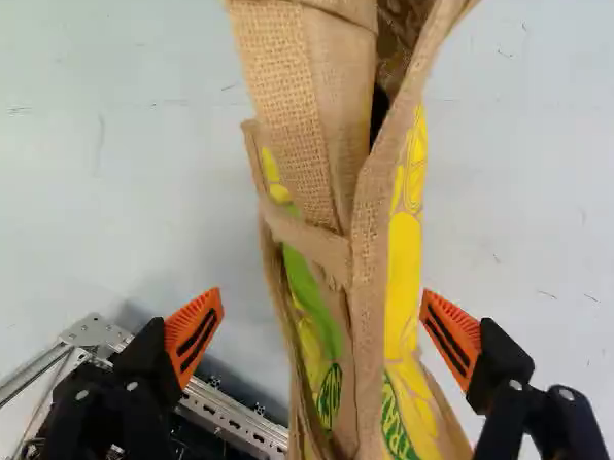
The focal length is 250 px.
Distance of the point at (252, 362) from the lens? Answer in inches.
18.1 inches.

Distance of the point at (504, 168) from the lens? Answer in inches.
13.4 inches.

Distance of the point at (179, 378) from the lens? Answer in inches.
4.9 inches.

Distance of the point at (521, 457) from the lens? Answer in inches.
19.3 inches.

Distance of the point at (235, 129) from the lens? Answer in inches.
13.9 inches.

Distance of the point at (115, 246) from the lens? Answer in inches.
16.3 inches.

